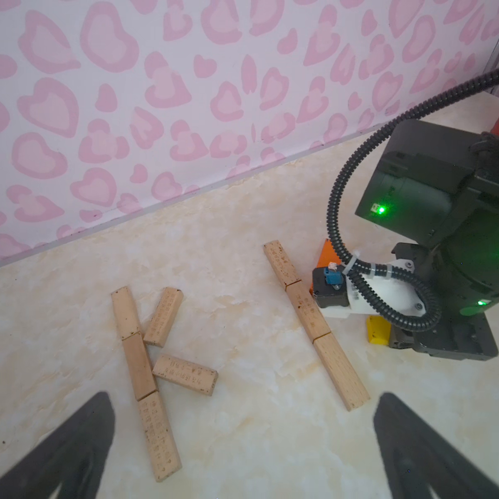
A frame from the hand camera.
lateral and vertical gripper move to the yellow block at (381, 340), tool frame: right: 15.9 centimeters, down: 14.7 centimeters
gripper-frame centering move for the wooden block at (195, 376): left: 5.6 centimeters, down: 18.3 centimeters
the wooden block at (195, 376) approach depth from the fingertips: 16.3 centimeters
